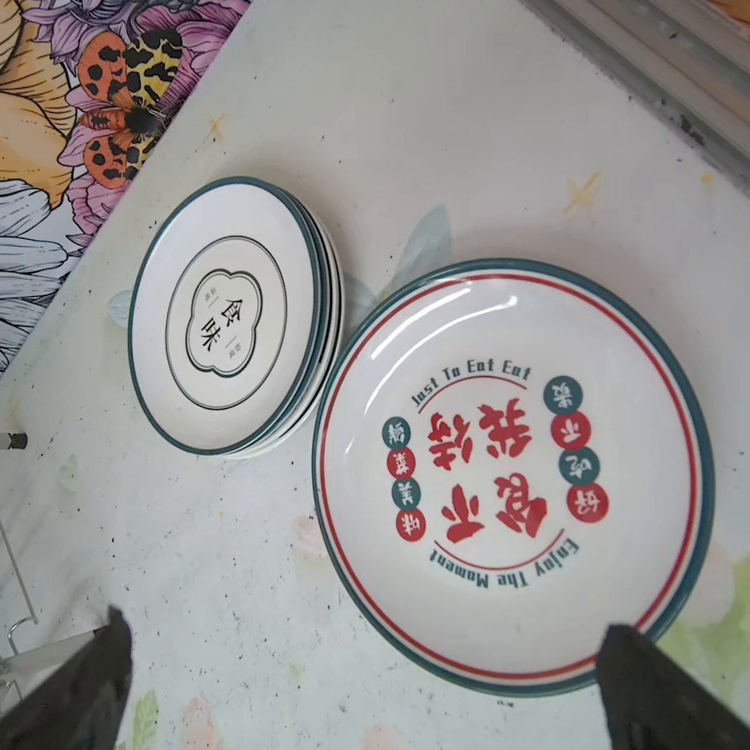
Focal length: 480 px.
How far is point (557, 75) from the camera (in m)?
0.265
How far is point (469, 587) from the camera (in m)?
0.253
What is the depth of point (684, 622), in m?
0.211
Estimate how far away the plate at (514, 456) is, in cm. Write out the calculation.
True size ≈ 19.5 cm
Edge pixels: (347, 585), (677, 364)
Apparent size = √((677 − 347)² + (585 − 364)²) = 397 px
Depth = focal length × true size / apparent size = 480 × 19.5 / 397 = 23.6 cm
